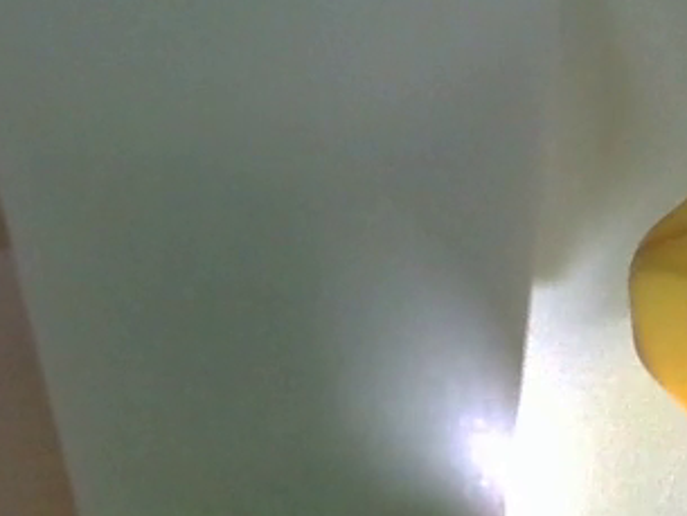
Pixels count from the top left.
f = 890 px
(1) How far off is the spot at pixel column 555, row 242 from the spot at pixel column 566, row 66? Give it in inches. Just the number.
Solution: 0.8
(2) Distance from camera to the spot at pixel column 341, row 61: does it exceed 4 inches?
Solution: No.
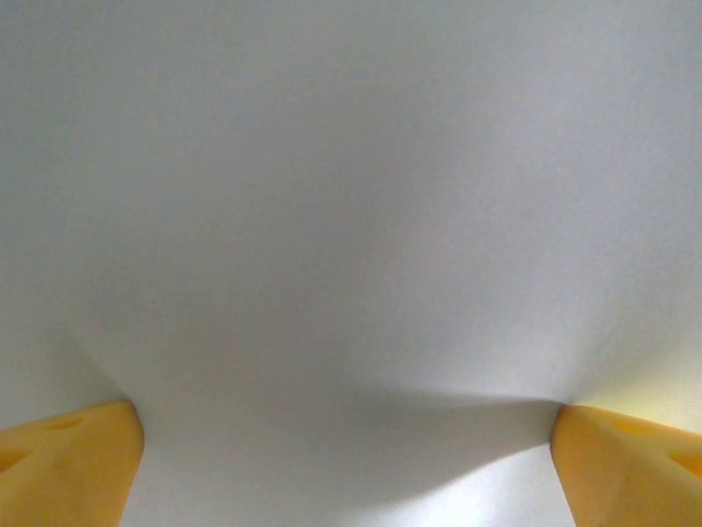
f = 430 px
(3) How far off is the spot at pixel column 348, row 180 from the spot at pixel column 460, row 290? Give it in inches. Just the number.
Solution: 1.1
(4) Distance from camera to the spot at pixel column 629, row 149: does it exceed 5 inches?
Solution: No.
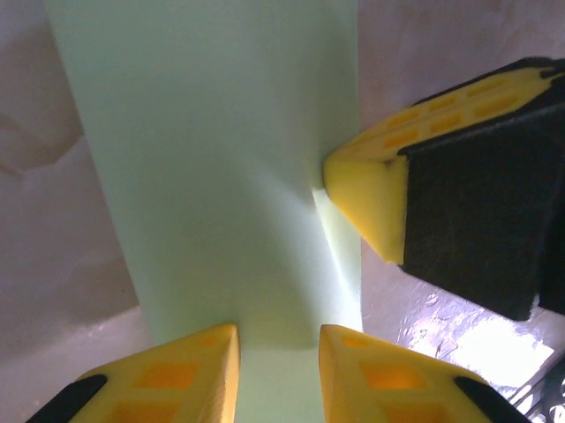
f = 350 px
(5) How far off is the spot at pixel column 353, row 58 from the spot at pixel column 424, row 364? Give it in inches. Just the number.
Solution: 3.7
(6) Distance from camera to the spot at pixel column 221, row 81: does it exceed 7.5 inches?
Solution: No.
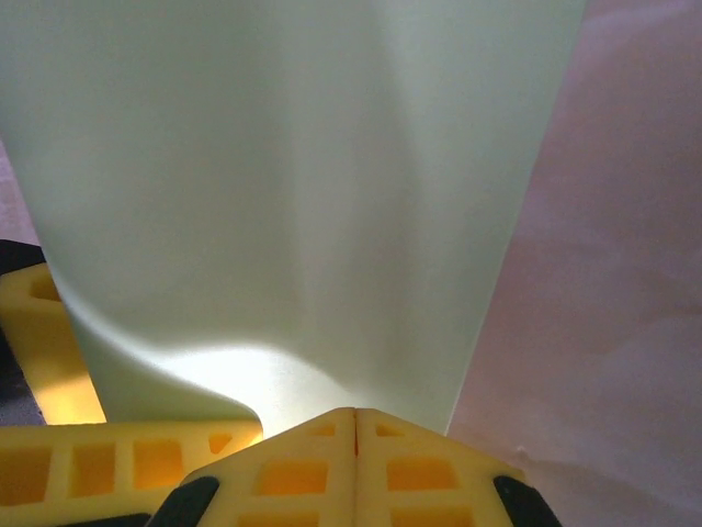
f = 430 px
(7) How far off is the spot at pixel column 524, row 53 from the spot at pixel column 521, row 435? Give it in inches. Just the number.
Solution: 2.4
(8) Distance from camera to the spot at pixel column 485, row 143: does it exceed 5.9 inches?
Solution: No.
